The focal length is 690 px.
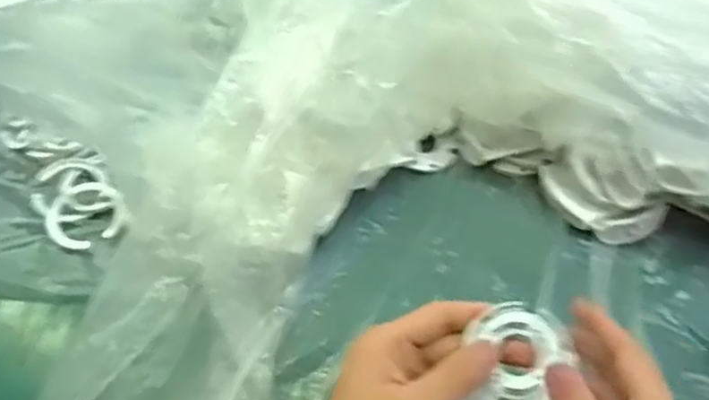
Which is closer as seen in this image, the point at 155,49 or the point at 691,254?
the point at 691,254

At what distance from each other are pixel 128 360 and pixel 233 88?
17.6cm

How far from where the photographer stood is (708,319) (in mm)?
470

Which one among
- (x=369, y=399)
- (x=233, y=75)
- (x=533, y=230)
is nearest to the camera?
(x=369, y=399)

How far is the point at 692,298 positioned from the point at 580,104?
0.506ft

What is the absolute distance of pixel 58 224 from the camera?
1.602 ft

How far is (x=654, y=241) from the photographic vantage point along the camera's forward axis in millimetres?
512

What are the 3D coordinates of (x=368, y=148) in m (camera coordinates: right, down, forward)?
(0.010, -0.036, 0.468)

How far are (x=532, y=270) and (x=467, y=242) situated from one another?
0.048 metres

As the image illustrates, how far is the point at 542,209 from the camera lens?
20.38 inches

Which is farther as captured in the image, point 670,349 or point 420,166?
point 420,166

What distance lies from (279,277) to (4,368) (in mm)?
173

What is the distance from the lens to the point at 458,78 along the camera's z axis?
49.5 cm

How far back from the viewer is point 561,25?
462 mm

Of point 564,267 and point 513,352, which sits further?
point 564,267

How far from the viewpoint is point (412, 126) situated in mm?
501

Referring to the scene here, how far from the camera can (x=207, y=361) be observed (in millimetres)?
412

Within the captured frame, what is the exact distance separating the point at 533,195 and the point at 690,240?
0.118 m

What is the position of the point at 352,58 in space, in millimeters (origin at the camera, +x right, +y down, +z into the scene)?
(-1, -94, 451)

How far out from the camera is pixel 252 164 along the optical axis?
0.434m

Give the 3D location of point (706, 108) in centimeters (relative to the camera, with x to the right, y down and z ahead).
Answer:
(22.6, -5.9, 43.7)

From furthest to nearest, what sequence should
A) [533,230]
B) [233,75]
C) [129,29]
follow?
[129,29] → [533,230] → [233,75]

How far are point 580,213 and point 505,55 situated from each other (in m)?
0.131
